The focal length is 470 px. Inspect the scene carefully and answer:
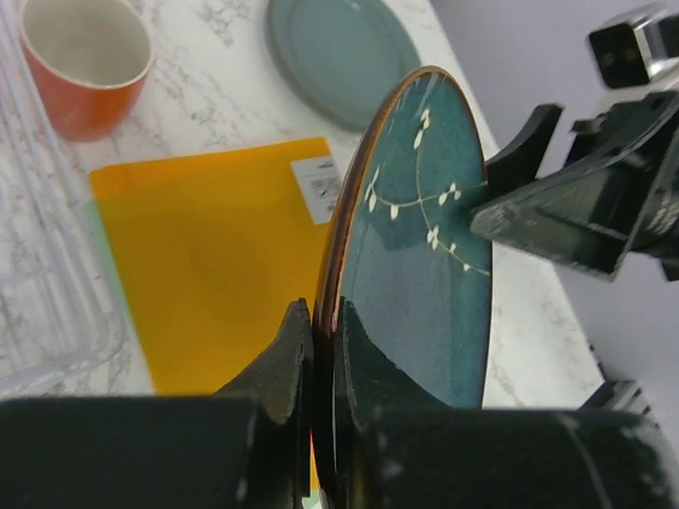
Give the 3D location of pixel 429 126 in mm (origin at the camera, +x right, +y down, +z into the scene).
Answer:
(38, -54, 198)

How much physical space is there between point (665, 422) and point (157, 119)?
32.08 inches

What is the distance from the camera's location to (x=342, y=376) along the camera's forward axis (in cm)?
8.8

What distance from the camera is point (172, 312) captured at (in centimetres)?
38.7

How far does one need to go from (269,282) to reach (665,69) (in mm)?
328

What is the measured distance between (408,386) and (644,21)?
287mm

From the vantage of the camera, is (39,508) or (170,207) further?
(170,207)

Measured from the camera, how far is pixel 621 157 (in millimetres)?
236

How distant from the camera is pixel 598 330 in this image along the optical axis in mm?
746

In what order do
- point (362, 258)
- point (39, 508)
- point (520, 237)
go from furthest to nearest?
point (520, 237) > point (362, 258) > point (39, 508)

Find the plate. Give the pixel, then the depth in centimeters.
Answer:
(421,278), 21.2 centimeters

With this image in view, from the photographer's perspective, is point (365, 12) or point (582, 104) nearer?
point (365, 12)

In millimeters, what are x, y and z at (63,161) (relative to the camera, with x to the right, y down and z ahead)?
(-224, -75, 376)

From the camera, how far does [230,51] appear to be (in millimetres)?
493

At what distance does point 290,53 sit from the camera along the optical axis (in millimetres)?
518

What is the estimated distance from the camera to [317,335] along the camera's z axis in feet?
0.377

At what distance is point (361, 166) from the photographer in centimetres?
13.7

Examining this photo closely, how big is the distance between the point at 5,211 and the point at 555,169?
2.263 ft
